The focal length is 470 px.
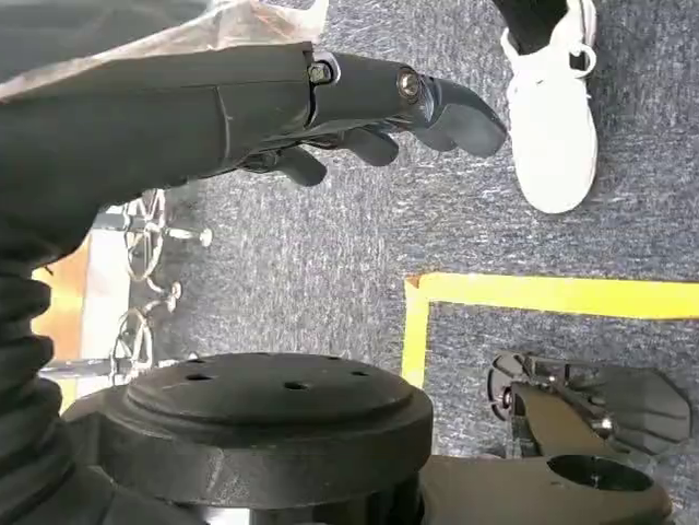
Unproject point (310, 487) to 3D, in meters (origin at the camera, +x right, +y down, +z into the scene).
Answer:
(-0.009, 0.055, 0.114)

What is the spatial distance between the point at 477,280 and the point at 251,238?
589 mm

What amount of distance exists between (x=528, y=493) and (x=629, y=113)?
0.520 meters

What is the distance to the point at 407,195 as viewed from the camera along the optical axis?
775mm

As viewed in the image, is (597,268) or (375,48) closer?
(597,268)

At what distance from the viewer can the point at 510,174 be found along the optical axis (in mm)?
646

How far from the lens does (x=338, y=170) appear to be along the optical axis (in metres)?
0.902

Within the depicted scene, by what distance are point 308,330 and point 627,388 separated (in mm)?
571

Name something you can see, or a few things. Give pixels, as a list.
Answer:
- white shoe (553,120)

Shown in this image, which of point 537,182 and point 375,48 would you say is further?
point 375,48

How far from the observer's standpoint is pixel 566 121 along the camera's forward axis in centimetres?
55.5

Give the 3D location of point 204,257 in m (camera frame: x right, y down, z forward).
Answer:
(-0.369, -0.013, 1.218)

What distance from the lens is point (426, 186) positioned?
751mm

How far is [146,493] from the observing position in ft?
0.382

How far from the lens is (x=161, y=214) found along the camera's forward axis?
135.6 centimetres

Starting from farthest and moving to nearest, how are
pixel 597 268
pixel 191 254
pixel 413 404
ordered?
pixel 191 254 > pixel 597 268 > pixel 413 404

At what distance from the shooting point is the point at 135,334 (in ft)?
4.592

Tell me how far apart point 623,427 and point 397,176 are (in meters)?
0.494
